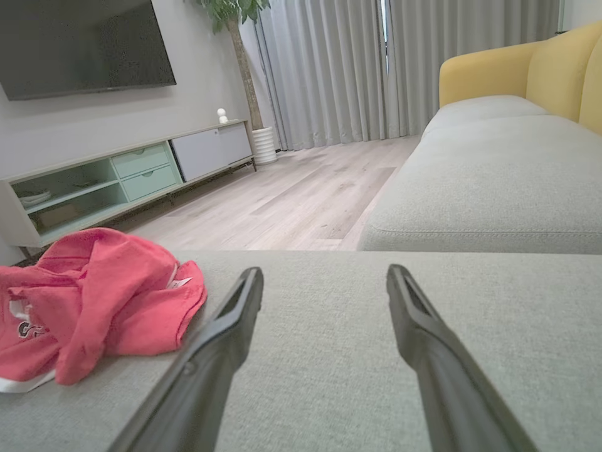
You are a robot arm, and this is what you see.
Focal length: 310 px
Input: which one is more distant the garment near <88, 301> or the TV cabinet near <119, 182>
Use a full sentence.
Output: Measured from the camera, the farther of the garment near <88, 301> and the TV cabinet near <119, 182> is the TV cabinet.
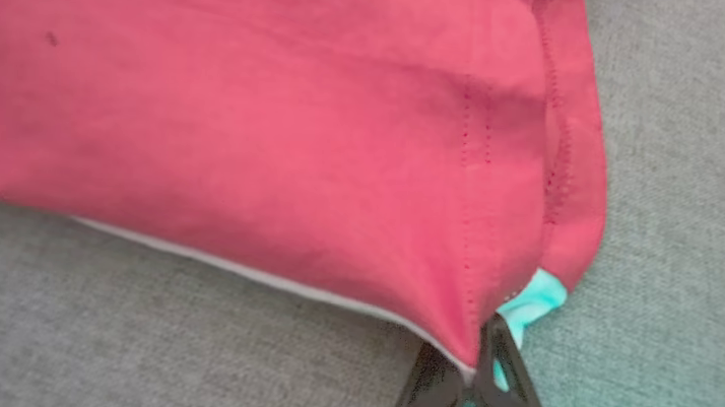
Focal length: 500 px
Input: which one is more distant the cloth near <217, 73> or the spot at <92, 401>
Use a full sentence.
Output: Measured from the camera, the farther of the cloth near <217, 73> and the spot at <92, 401> is the cloth near <217, 73>.
